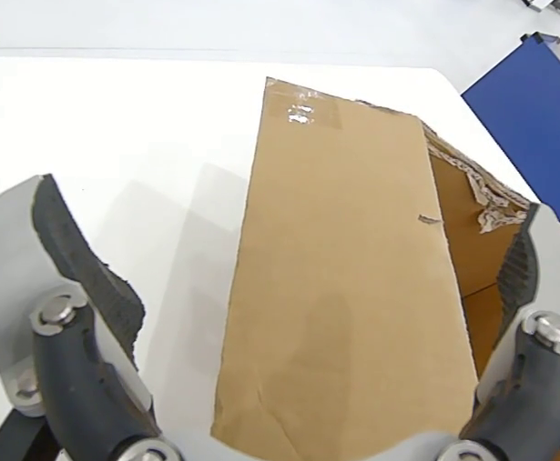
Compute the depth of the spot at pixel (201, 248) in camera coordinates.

About 35.0cm

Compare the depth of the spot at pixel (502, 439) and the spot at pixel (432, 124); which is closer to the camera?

The spot at pixel (502, 439)

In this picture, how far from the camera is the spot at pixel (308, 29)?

About 206.5cm

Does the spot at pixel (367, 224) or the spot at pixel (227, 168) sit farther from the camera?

The spot at pixel (227, 168)

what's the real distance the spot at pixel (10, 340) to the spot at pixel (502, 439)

About 9.3cm

